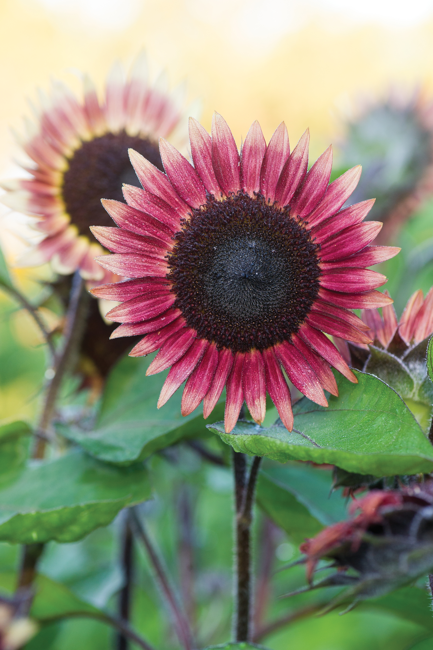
Check whether the pink sunflower at <243, 269> measures more than 50 mm from side to side.
yes
What is the longest measurement of the pink petal at <278, 388>, in mm? Reply in plain English.
It's about 32 mm long.
In the actual world, the flower disc florets at <244, 273> is how far from the pink petal at <278, 388>, in mm? Reply in plain English.
45 mm or so.
Distance of the hairy stem at <243, 542> relative to the pink sunflower at <243, 269>, in mm? Reply in plain English.
~115 mm
Give me the width of the flower disc florets at <244, 273>, please. Report lengths in mm. Reply in plain English.
58 mm wide.
